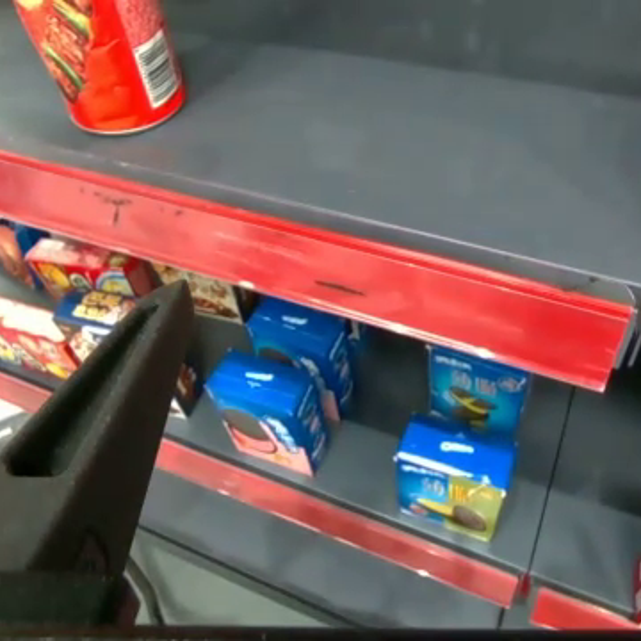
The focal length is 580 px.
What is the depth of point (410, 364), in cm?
76.7
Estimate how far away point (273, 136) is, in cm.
31.7
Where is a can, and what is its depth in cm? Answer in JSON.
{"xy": [102, 43], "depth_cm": 28.7}
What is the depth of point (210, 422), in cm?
74.9
